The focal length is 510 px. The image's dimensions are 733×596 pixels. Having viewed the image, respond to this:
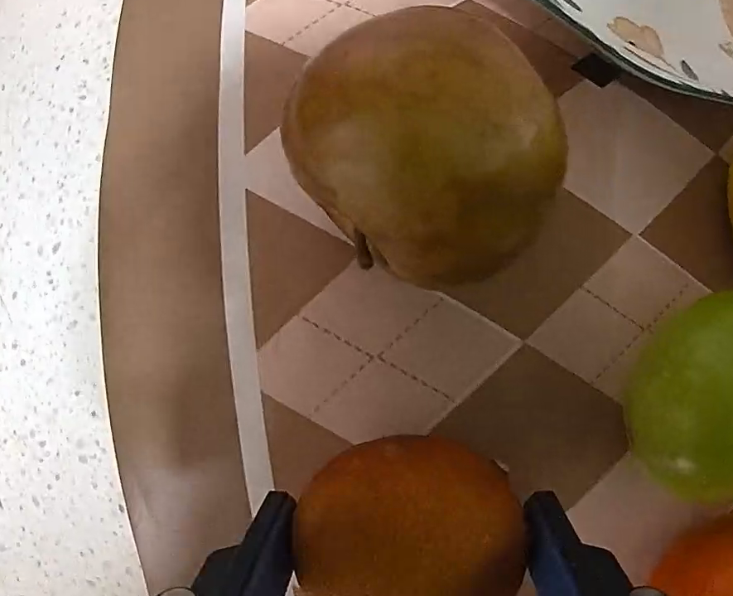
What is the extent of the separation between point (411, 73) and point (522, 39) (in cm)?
9.2

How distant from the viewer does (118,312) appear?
146 millimetres

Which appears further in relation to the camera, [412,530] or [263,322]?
[263,322]

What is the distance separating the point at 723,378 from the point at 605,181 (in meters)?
0.076

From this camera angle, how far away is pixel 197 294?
145mm

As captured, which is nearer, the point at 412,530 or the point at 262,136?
the point at 412,530

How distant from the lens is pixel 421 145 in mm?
87

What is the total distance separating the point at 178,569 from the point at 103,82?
16.9 centimetres

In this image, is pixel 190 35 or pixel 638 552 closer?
pixel 638 552

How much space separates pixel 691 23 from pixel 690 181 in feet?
0.222

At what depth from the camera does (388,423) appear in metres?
0.140

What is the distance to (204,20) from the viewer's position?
0.157m

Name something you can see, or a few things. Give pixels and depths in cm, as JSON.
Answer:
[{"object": "dark orange", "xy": [408, 545], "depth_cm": 9.0}, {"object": "checkered mat", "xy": [404, 351], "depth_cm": 14.2}, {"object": "speckled counter", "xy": [22, 268], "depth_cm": 15.0}, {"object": "green apple", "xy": [726, 394], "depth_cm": 9.2}, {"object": "brown pear", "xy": [424, 140], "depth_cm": 8.7}]

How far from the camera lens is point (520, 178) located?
94 millimetres

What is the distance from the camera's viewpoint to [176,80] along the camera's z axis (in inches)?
6.07

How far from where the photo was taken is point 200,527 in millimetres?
138

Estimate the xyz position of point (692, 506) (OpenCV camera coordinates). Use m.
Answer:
(0.108, 0.066, 0.132)

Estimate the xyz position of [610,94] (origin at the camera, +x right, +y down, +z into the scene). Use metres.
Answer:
(0.080, -0.072, 0.148)
